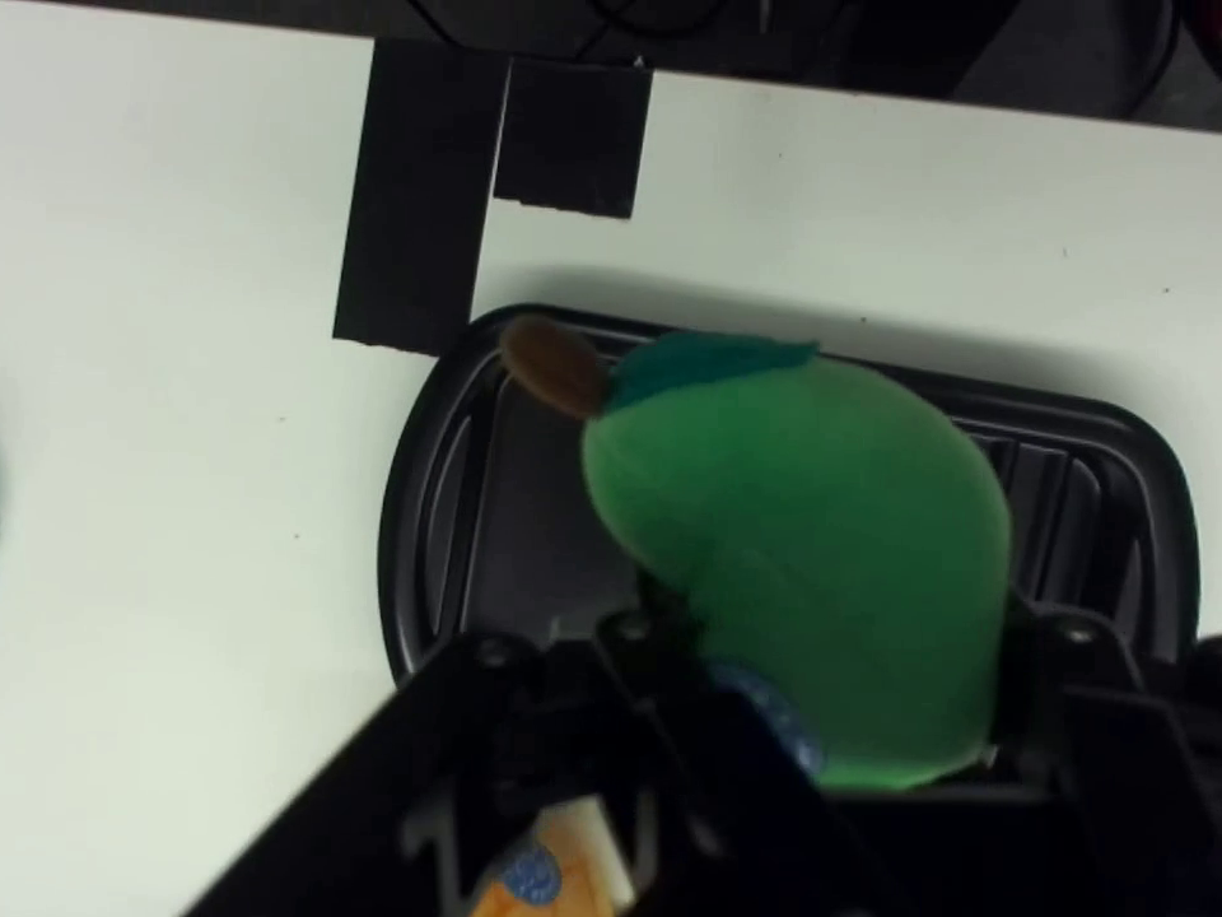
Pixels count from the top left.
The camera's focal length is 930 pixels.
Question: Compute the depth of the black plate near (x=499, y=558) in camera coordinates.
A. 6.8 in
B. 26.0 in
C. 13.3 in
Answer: C

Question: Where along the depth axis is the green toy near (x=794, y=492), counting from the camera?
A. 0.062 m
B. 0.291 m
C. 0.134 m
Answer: C

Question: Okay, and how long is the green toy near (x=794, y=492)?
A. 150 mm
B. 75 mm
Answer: B

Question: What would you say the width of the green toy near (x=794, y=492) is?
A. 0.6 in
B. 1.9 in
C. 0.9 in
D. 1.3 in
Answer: B

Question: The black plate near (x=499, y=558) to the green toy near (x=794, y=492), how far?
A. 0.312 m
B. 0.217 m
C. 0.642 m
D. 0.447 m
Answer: B

